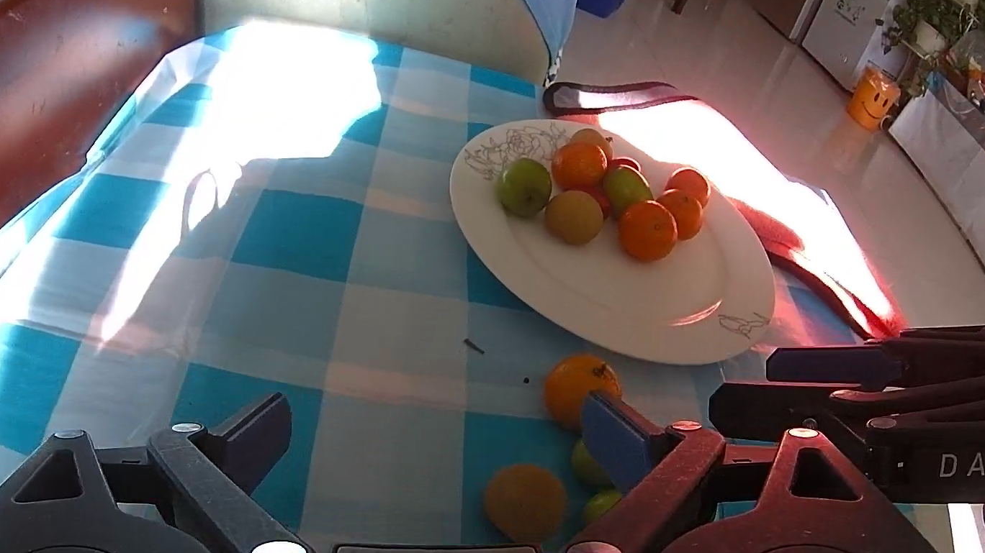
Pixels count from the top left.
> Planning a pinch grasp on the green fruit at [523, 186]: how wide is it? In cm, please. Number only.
3.0
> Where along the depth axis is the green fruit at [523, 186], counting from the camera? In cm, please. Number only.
27.7
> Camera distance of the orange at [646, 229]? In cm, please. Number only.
27.0
